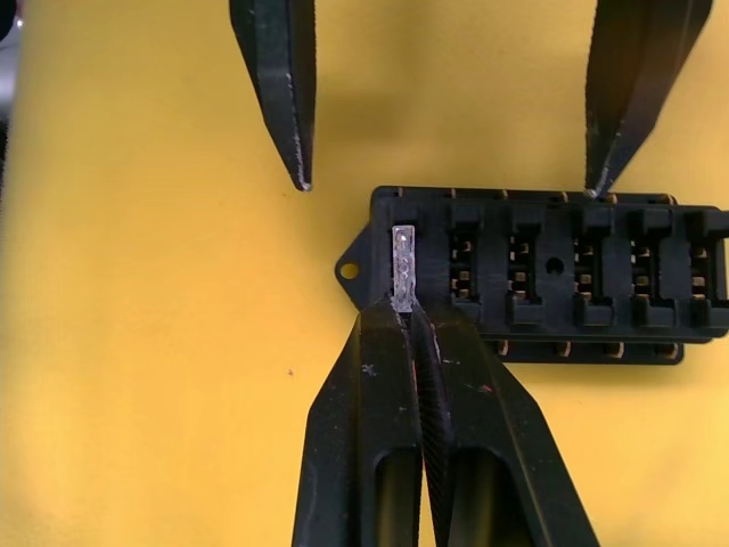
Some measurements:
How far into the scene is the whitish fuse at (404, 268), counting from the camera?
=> Around 10.1 cm.
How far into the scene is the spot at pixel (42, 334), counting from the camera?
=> Around 12.7 cm.
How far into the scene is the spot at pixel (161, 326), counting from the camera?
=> Around 12.7 cm.
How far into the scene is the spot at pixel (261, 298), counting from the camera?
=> Around 12.7 cm.
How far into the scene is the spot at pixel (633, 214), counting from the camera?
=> Around 10.1 cm.
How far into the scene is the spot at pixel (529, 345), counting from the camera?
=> Around 11.6 cm.
